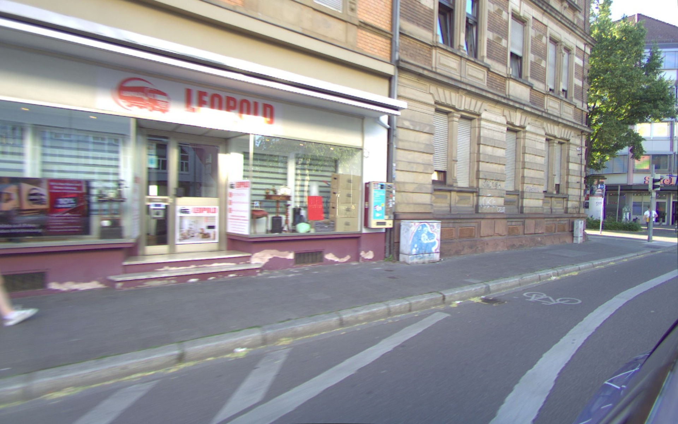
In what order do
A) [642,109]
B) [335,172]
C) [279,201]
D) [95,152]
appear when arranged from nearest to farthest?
1. [95,152]
2. [279,201]
3. [335,172]
4. [642,109]

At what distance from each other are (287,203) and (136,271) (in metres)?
3.29

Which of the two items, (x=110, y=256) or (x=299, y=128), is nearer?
(x=110, y=256)

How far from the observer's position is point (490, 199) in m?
11.1

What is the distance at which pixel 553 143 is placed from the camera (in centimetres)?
1393

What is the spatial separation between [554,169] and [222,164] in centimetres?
1301

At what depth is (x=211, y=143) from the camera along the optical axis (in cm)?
694

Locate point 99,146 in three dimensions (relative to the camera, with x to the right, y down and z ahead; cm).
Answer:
(-403, -102, 602)

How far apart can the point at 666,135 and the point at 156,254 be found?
4366cm

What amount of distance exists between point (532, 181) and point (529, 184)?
20 cm

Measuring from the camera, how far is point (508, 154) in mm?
11796

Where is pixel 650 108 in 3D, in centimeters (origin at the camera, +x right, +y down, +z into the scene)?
(2258, -686, 2505)

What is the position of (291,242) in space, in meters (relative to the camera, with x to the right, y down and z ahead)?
(-0.88, 0.69, 7.23)

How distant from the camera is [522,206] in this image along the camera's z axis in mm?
12396

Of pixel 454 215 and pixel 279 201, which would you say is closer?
pixel 279 201

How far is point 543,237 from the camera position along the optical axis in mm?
12791

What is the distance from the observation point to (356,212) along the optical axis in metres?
8.04

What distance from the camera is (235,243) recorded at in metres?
7.21

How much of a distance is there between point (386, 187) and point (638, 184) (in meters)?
35.9

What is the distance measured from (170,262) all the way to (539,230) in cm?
1234

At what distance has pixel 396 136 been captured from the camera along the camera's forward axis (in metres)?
8.58

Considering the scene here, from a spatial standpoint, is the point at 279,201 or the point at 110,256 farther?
the point at 279,201

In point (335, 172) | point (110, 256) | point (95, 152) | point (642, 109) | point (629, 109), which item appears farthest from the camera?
point (629, 109)
